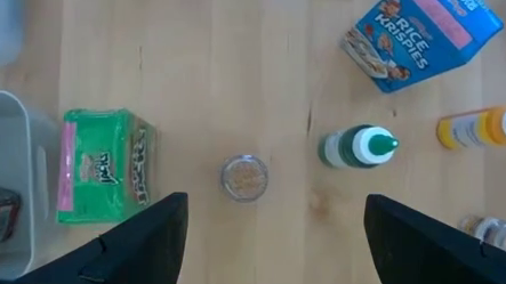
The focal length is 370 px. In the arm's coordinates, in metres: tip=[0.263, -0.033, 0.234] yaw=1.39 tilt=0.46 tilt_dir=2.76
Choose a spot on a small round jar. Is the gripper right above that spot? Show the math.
Small round jar: pixel (243, 177)
Where the gripper would land: (230, 192)
Gap right in the picture ≈ 0.011 m
Gap up in the picture ≈ 0.012 m
Picture right, in the arm's axes = (cos(yaw), sin(yaw)) = (cos(1.39), sin(1.39)) = (0.180, 0.984)
Picture up, in the arm's axes = (-sin(yaw), cos(yaw)) = (-0.984, 0.180)
Move = gap right × picture right + gap up × picture up = 0.011 × (0.180, 0.984) + 0.012 × (-0.984, 0.180) = (-0.010, 0.013) m
Goal = tip + move = (0.263, -0.033) + (-0.010, 0.013) = (0.253, -0.020) m
Length of the move = √((-0.010)² + 0.013²) = 0.016 m
Lined up (within 0.02 m)? 0.016 < 0.02, so yes
